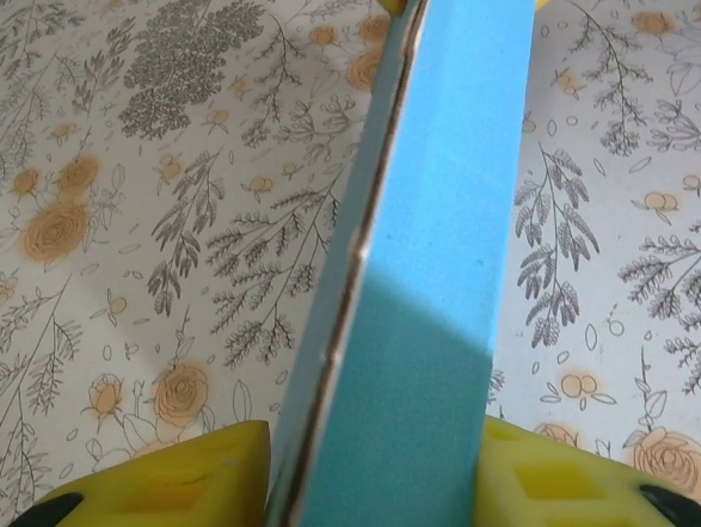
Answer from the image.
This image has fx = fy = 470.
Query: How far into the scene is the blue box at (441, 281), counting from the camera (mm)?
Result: ~80 mm
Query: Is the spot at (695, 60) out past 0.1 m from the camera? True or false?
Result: true
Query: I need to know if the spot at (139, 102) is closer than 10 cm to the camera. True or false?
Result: false
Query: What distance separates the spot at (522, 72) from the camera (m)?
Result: ~0.108 m
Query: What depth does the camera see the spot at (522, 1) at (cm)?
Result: ~11.9 cm
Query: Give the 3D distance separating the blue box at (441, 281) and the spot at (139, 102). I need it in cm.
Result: ~31.5 cm
